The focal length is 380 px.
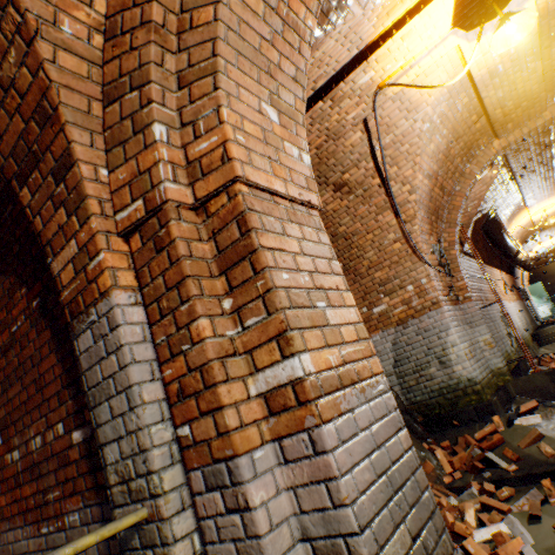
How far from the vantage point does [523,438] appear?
4487mm

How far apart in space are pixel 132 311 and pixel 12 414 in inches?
81.4

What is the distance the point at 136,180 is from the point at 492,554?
3.48 m

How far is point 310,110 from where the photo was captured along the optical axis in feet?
14.7

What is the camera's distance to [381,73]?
167 inches

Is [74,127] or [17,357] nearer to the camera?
[74,127]

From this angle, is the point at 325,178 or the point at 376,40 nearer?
the point at 376,40

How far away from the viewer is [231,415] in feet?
4.76

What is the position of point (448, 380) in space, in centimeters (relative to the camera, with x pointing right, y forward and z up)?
(277, 577, -167)

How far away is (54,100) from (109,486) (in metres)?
1.86

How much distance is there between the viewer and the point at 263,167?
73.1 inches

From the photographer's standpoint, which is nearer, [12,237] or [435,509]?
[435,509]

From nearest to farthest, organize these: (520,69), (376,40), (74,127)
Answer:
(74,127) → (376,40) → (520,69)

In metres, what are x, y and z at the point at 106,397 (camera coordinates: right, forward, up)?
(-0.80, 1.83, -0.57)

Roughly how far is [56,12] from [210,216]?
1.26 meters

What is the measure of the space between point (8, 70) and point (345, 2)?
2.62 meters

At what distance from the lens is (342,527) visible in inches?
50.8

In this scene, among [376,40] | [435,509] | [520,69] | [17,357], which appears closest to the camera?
[435,509]

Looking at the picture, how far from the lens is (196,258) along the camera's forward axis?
1.72 meters

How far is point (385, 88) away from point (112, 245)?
3.96m

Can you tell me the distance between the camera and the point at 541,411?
537cm

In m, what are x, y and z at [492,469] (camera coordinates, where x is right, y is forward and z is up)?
(2.62, 4.28, -2.34)

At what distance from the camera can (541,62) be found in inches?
194
